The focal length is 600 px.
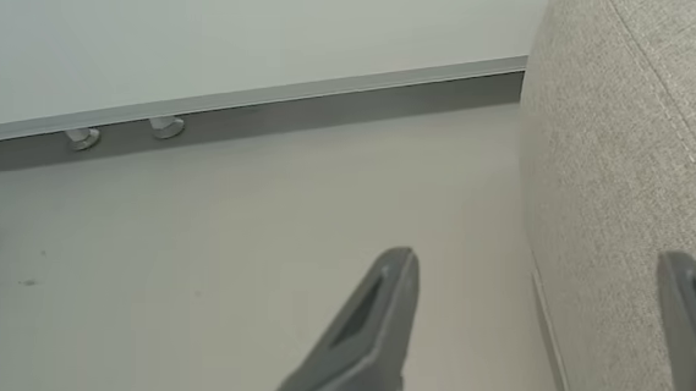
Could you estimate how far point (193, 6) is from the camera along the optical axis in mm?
666

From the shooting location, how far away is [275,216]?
0.70 meters

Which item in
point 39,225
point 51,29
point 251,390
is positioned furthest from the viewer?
point 39,225

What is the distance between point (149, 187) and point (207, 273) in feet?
0.55

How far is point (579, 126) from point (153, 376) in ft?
1.52

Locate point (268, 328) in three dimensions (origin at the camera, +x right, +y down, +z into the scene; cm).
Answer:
(-7.1, 12.5, 59.6)

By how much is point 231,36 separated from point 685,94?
54.6 centimetres

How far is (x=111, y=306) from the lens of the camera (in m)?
0.67

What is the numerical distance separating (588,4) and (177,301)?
1.626ft

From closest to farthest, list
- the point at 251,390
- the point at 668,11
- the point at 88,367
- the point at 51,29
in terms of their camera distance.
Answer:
the point at 668,11, the point at 251,390, the point at 88,367, the point at 51,29

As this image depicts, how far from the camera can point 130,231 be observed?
0.73 m

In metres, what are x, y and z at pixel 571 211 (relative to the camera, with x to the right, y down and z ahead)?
(0.109, 0.008, 0.280)

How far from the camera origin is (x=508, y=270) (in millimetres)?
570

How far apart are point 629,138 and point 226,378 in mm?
443

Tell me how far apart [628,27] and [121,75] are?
592 millimetres

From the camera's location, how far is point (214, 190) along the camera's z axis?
0.75 meters

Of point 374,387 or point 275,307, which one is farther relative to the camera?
point 275,307

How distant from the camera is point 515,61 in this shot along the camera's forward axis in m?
0.69

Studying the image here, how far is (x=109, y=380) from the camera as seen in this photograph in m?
0.60

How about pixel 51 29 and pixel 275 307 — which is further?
pixel 51 29

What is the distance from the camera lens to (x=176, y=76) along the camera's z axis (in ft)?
2.38

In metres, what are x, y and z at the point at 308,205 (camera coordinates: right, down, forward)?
(-0.040, 0.012, 0.697)

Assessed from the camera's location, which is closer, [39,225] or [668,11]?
[668,11]
